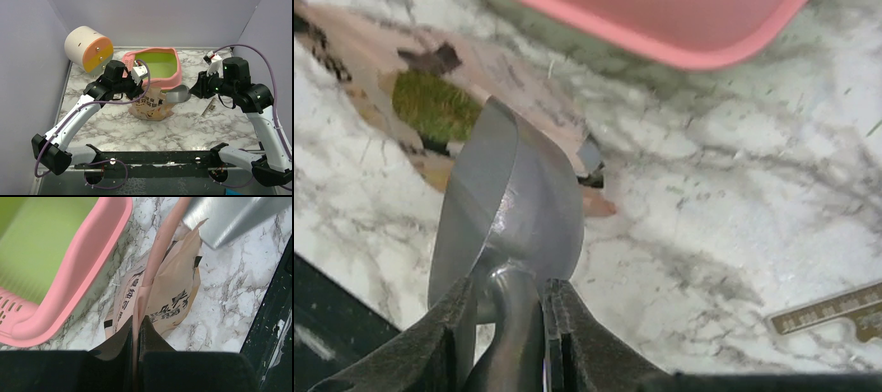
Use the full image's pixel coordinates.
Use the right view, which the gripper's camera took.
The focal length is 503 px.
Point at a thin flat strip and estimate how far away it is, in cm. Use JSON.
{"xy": [870, 311], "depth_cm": 39.5}
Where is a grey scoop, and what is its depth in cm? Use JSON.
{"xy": [520, 209], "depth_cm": 16.8}
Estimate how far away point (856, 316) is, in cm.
39.7
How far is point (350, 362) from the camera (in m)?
0.524
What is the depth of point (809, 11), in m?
0.429
